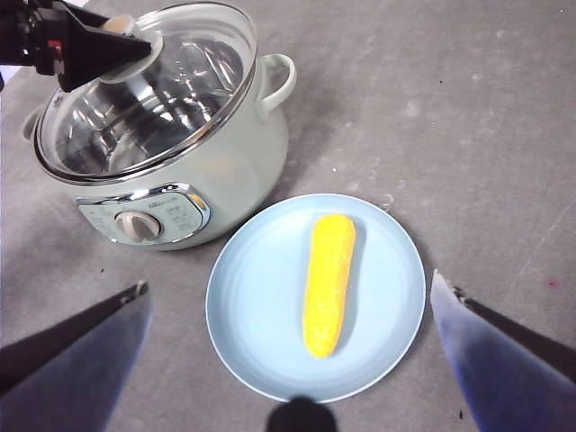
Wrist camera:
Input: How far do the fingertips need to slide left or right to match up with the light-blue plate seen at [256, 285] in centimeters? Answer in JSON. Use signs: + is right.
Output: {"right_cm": -3.7}
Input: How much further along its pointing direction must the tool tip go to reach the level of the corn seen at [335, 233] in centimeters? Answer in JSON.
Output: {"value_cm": 22.8}
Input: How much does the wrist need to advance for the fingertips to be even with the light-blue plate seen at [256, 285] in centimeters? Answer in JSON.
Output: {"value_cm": 23.1}
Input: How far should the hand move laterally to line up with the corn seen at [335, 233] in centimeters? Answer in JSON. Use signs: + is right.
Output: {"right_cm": 3.8}
